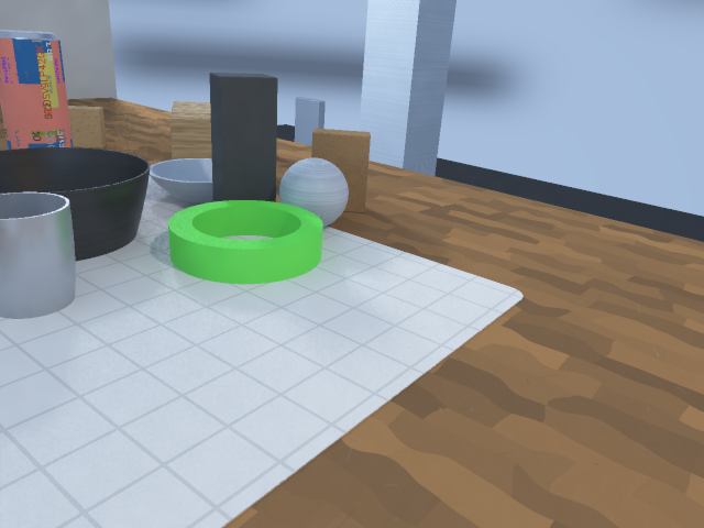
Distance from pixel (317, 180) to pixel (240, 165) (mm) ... 64
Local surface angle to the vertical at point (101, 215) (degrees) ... 14
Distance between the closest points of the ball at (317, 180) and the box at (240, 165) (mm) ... 4
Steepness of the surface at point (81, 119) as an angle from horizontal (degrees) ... 90
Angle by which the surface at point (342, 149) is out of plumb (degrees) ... 0
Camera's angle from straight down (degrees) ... 68
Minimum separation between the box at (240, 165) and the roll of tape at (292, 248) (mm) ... 9
